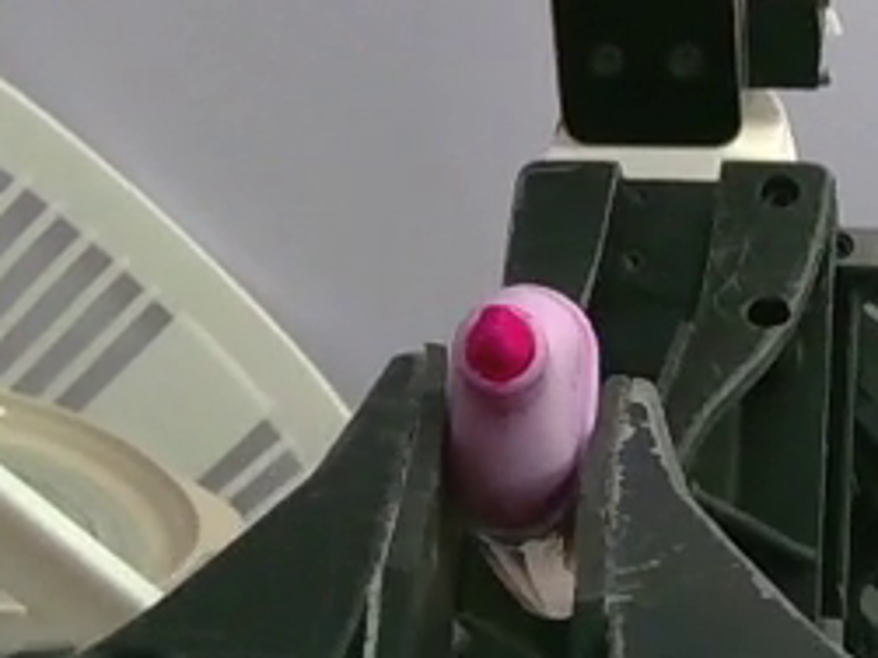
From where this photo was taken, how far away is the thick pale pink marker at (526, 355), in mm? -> It's 118 millimetres away.
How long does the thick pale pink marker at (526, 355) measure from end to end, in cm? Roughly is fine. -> Estimated 2 centimetres.
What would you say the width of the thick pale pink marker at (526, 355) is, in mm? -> I'd put it at 13 millimetres.
